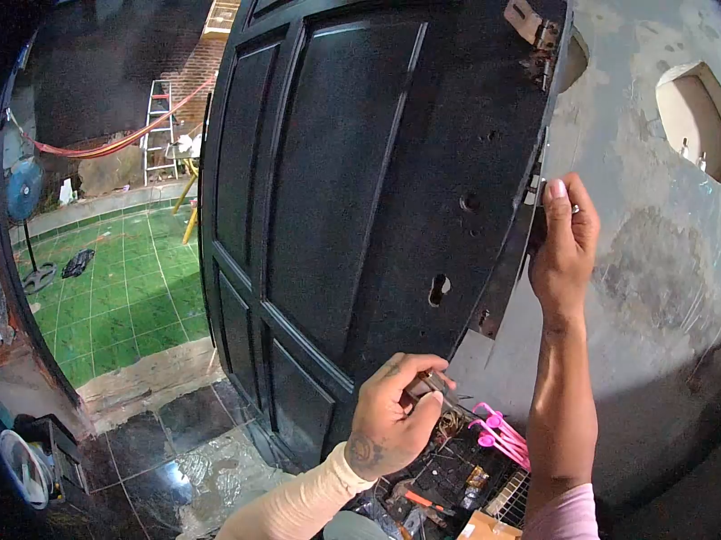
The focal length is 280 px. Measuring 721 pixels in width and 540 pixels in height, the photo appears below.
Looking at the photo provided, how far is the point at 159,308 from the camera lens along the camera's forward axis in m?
1.354

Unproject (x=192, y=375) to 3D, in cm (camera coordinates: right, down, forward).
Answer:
(-78.2, 47.2, 103.9)

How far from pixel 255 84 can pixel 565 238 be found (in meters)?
0.577

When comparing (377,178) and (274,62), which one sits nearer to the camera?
(377,178)

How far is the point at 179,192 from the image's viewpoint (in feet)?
8.133

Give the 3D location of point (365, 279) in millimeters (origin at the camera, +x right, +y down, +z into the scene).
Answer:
(6, 12, 347)

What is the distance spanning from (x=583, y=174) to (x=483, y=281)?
2.617ft

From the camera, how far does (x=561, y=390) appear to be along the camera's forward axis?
20.7 centimetres

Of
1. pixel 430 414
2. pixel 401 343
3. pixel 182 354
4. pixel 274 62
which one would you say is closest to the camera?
pixel 430 414

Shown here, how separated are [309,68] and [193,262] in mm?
1981

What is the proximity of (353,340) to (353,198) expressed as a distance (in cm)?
19.7

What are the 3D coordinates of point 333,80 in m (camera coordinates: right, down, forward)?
(-0.042, -0.251, 0.305)

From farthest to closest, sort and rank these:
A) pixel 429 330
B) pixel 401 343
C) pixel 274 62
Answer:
pixel 274 62 → pixel 401 343 → pixel 429 330

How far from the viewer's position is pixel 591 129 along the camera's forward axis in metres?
0.566

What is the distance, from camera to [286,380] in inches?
24.24

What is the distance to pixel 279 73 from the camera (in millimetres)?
380

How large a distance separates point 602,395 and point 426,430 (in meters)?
1.034

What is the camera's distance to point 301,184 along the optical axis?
15.63 inches

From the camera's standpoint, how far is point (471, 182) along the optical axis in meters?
0.221

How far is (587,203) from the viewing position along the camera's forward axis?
0.546 ft

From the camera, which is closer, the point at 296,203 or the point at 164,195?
the point at 296,203

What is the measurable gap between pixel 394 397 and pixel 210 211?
75.5 cm

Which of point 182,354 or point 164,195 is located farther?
point 164,195
